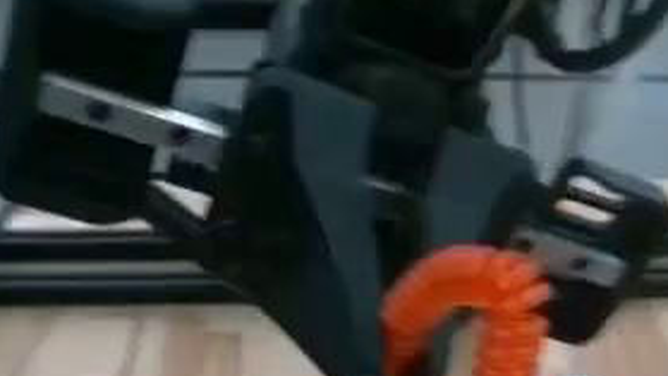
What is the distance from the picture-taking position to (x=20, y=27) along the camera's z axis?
188 mm

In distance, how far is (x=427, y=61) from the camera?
228 millimetres

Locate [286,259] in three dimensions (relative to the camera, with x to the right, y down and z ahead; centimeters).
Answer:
(-1.1, 1.7, 18.2)

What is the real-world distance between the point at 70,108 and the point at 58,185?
22mm

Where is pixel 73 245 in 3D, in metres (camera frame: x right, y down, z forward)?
(-0.206, 0.047, 0.634)

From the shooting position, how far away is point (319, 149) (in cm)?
18.3

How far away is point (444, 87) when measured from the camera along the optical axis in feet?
0.745

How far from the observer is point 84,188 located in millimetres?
207

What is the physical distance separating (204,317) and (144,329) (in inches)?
1.73

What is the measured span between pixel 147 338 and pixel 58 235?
0.440ft

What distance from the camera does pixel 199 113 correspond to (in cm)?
20.8

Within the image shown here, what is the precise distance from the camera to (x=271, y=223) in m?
0.191

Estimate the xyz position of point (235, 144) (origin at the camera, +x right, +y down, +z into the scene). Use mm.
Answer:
(-23, -10, 193)

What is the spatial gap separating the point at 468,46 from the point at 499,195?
1.95 inches

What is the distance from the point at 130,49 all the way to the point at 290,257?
65mm

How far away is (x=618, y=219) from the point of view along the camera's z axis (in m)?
0.230

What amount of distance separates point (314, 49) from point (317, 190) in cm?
6.8

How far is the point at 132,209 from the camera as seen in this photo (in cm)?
21.2
